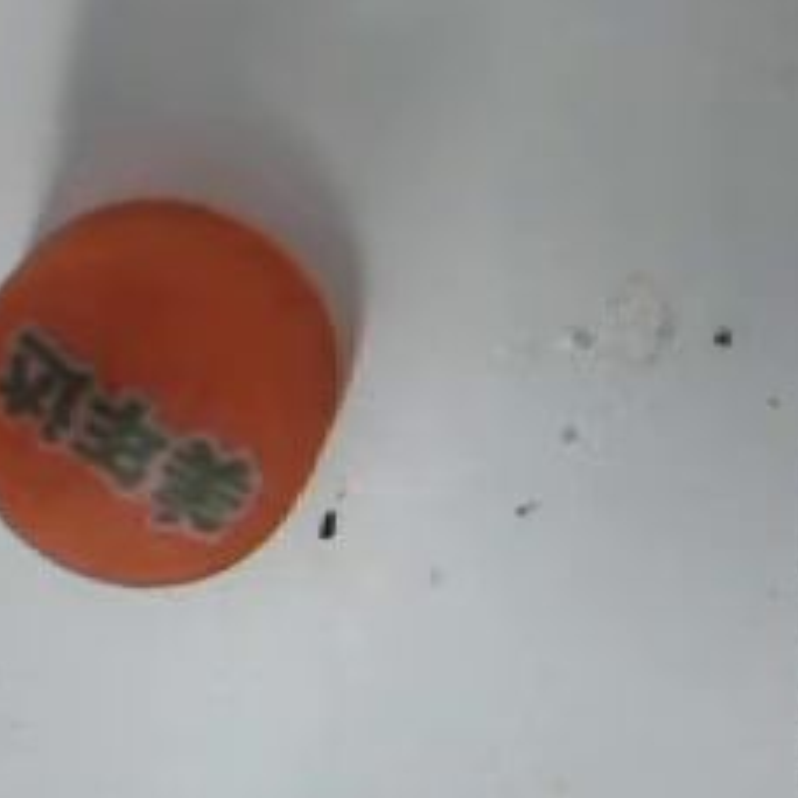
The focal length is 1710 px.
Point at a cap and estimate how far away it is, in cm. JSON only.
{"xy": [148, 386], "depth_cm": 12.1}
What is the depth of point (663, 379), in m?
0.125
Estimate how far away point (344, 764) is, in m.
0.141
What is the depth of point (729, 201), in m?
0.120
